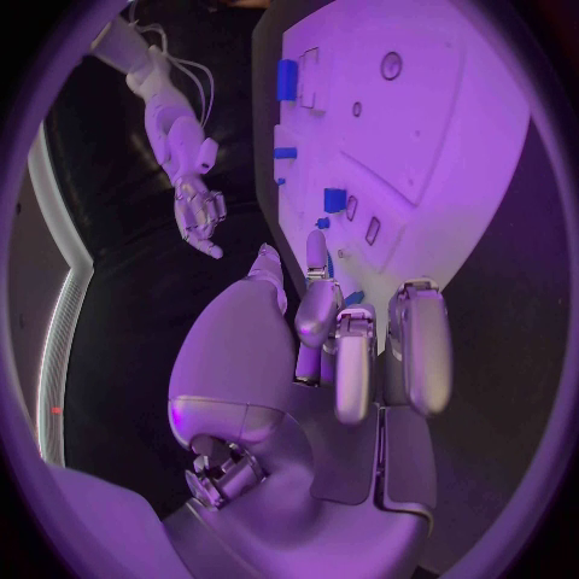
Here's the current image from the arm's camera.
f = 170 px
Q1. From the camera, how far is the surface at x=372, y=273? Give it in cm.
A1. 16.9 centimeters

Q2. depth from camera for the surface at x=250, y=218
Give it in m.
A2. 0.927 meters

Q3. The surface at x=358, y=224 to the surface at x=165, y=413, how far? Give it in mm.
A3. 672 millimeters

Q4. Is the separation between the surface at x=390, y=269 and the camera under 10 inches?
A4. yes

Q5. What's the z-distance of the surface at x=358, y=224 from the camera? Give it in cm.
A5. 16.4 centimeters

